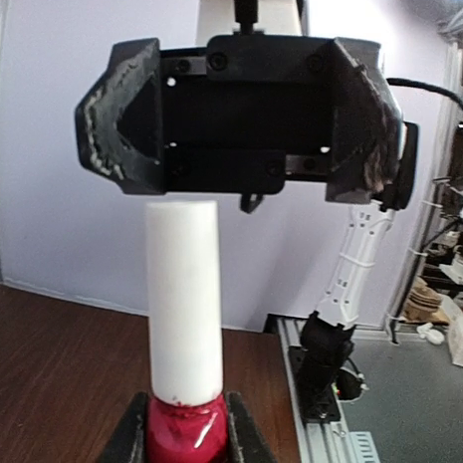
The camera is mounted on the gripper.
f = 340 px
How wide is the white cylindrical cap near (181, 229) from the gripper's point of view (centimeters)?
1.4 cm
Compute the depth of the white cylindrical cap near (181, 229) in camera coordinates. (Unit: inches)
2.4 in
